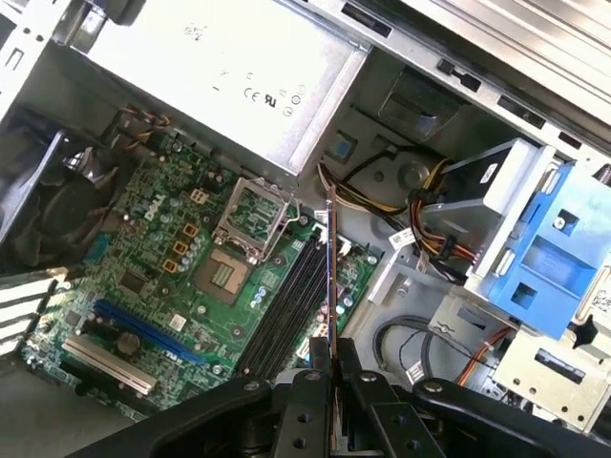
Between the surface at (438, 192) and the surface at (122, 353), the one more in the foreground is the surface at (438, 192).
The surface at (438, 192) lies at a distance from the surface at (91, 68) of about 0.249 m.
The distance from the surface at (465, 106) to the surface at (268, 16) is 0.117 m.
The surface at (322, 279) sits 0.338 m from the camera.
